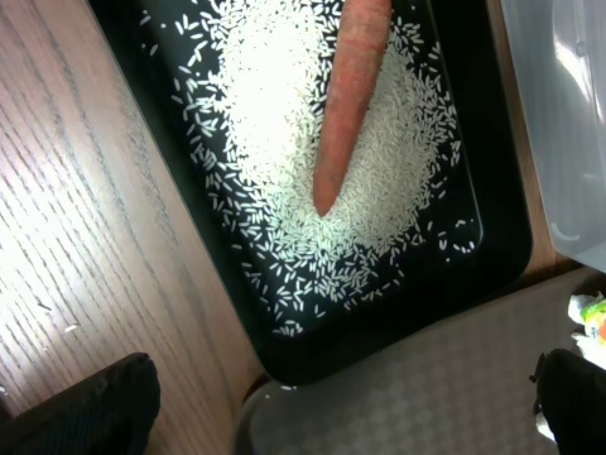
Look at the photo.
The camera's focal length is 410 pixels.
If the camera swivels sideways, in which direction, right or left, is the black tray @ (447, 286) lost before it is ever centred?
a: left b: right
a
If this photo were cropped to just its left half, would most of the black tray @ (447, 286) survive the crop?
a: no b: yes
a
